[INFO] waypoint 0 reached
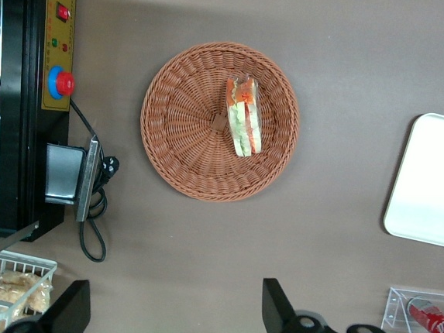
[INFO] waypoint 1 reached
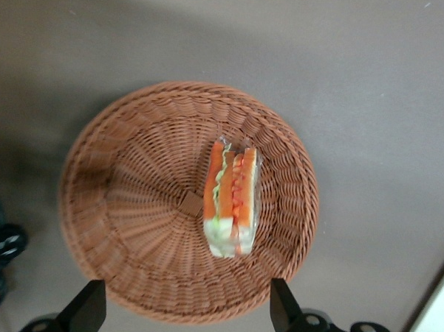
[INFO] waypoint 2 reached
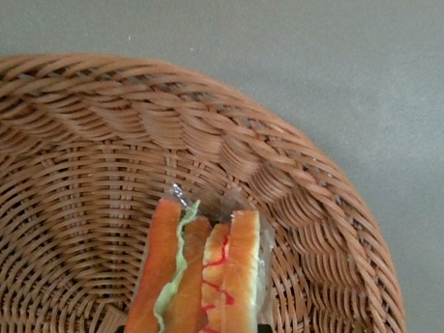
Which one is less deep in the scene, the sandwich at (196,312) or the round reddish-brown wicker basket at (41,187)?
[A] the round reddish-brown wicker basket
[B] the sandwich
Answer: [B] the sandwich
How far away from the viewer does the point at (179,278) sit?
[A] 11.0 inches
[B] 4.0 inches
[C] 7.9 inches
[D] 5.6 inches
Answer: [D] 5.6 inches
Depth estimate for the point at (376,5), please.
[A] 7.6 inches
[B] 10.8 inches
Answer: [A] 7.6 inches
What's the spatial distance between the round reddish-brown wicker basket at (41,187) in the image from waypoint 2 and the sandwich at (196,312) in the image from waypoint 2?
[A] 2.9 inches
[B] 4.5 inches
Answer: [B] 4.5 inches
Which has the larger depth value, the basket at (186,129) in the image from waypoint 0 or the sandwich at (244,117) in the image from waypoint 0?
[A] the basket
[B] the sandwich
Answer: [A] the basket
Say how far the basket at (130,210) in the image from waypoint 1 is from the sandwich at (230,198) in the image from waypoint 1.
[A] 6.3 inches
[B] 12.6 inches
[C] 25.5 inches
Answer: [A] 6.3 inches
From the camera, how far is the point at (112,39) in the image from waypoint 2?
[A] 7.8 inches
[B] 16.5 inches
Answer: [A] 7.8 inches
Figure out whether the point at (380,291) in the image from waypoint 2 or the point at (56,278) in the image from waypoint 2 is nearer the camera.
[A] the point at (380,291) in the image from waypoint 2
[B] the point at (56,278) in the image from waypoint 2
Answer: [A] the point at (380,291) in the image from waypoint 2
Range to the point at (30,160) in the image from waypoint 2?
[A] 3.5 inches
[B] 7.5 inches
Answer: [B] 7.5 inches
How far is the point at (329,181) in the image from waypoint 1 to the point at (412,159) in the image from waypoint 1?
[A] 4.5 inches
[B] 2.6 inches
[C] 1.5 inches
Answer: [A] 4.5 inches
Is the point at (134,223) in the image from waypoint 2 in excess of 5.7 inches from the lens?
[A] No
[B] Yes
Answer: [B] Yes
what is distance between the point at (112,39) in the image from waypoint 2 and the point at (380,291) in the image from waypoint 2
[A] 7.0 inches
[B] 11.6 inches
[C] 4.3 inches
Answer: [A] 7.0 inches
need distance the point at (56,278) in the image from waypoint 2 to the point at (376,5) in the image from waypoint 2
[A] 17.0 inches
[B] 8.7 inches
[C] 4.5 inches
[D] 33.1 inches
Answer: [B] 8.7 inches
